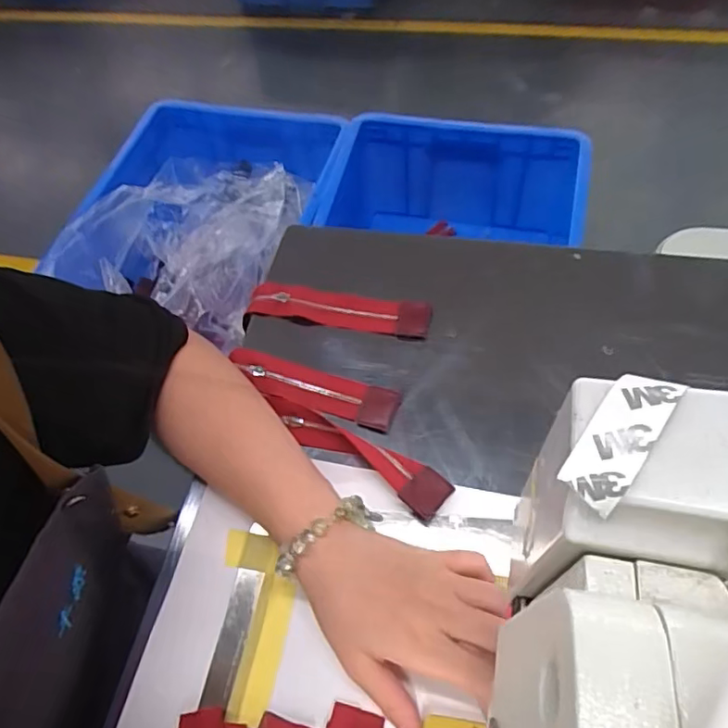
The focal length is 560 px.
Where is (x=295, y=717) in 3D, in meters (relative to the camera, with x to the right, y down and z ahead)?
(-0.040, 0.208, 0.329)

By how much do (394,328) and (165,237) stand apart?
54.8cm

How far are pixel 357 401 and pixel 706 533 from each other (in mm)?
318

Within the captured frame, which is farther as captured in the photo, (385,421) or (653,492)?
(385,421)

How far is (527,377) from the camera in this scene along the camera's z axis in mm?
432

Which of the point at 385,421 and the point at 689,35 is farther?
the point at 689,35

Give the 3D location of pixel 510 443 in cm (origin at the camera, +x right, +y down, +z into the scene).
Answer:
(10.7, 5.8, 40.7)

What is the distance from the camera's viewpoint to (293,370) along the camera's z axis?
0.46 metres

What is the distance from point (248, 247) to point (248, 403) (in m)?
0.49

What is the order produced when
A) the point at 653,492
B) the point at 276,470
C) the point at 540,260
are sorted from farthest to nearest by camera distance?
the point at 540,260 → the point at 276,470 → the point at 653,492

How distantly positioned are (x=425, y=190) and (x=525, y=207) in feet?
0.56

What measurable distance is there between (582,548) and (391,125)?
0.85m

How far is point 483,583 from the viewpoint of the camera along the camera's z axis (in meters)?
0.32

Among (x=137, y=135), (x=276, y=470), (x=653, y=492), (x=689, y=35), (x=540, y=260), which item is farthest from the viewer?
(x=689, y=35)

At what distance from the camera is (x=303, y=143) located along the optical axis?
0.95 m

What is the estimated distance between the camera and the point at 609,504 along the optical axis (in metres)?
0.13

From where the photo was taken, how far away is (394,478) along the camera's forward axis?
0.40 meters

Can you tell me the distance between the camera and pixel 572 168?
33.60 inches

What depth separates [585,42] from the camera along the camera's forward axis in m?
2.00

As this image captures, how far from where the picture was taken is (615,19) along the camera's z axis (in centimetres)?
218.3

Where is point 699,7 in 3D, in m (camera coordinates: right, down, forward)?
(1.214, -1.287, 2.023)

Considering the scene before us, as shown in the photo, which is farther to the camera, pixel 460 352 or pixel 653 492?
pixel 460 352

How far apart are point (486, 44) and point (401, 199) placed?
1.40 m
